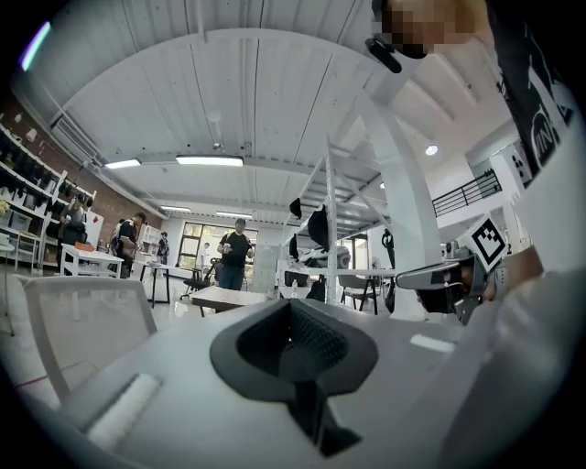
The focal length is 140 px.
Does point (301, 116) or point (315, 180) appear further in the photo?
point (301, 116)

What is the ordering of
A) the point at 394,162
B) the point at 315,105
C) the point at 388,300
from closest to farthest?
the point at 394,162
the point at 388,300
the point at 315,105

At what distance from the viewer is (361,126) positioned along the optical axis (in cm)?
139.3

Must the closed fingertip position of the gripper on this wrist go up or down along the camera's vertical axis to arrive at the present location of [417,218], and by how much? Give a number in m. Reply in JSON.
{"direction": "up", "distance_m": 0.130}

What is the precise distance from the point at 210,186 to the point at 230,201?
0.833 meters

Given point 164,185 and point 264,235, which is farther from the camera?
point 264,235

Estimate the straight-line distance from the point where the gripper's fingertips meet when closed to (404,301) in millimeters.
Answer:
902

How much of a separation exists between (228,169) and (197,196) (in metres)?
1.960

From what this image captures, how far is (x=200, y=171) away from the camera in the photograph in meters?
2.770

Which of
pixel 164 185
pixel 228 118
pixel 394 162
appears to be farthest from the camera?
pixel 164 185

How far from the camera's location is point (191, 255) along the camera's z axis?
165.63 inches

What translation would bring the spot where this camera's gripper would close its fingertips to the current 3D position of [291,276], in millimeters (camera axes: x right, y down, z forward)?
(41, 857, 2641)

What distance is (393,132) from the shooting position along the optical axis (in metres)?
0.815

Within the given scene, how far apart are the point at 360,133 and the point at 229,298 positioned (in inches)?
100.66

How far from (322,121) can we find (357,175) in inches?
44.93

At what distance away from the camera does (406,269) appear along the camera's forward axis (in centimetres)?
65.2

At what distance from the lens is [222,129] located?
1757 millimetres

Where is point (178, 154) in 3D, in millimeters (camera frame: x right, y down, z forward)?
(-2239, -1566, 2123)

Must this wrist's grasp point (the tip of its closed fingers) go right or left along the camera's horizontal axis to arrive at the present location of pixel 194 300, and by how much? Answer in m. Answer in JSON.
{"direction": "left", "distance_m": 0.887}

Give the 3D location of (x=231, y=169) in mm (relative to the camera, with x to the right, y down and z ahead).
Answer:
(-1278, -1368, 2773)

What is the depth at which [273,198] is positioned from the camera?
3991 mm

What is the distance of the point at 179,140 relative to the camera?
1821mm

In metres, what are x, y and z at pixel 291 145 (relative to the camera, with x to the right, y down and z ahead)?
(0.041, -1.464, 2.110)

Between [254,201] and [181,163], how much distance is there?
2.420 metres

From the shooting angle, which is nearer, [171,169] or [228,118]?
[228,118]

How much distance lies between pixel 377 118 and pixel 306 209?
56.02 inches

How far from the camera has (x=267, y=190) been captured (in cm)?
361.6
